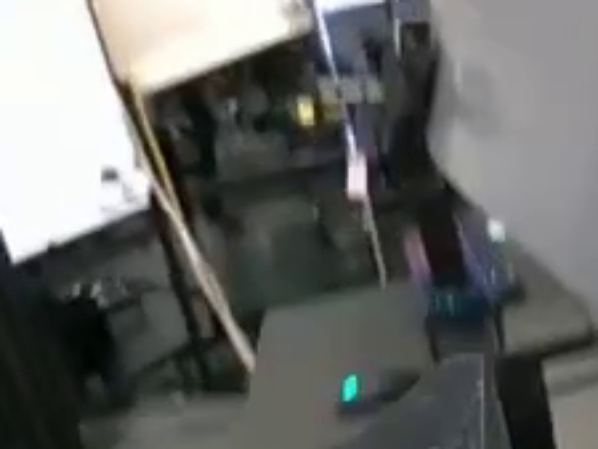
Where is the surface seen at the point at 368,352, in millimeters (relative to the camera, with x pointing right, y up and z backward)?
(113, -202, -1367)

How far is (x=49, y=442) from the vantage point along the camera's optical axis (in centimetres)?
75.5

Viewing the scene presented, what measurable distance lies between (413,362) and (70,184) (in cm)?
190.7

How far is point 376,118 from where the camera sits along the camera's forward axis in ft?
2.365

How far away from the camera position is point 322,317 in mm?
1582

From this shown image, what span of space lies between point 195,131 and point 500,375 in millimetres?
2475

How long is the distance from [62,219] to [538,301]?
6.609 ft

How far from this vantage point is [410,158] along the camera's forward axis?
744 millimetres

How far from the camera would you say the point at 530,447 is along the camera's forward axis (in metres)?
1.142

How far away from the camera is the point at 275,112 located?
133.97 inches

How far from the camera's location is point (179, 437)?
3.213m

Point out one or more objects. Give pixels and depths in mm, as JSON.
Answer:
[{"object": "whiteboard", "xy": [22, 110], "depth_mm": 2852}]

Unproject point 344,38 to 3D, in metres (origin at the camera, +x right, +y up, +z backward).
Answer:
(0.079, 0.301, -1.411)

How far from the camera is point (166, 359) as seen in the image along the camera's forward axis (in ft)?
11.577
